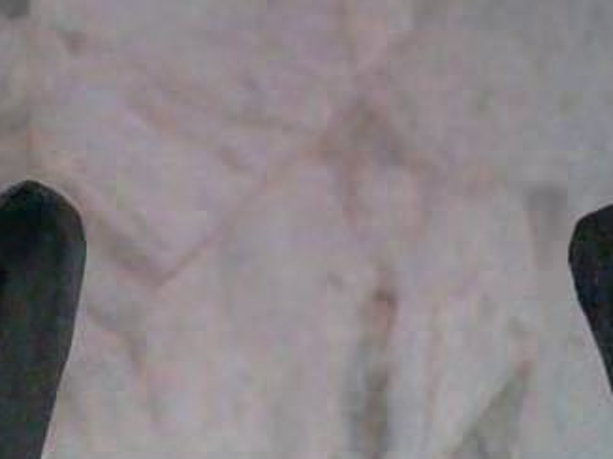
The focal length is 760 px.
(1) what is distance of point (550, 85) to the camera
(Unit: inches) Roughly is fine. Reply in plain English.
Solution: Point (550, 85) has a depth from the camera of 30 inches.
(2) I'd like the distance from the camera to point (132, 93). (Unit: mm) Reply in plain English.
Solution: The depth of point (132, 93) is 647 millimeters.
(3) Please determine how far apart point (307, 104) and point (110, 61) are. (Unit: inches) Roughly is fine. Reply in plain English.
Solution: The distance of point (307, 104) from point (110, 61) is about 7 inches.
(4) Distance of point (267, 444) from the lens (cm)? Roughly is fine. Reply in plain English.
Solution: The distance from the camera to point (267, 444) is 69 centimeters.
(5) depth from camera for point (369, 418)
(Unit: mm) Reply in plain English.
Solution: Point (369, 418) appears at a camera distance of 709 millimeters.
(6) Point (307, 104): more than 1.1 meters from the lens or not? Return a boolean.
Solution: false
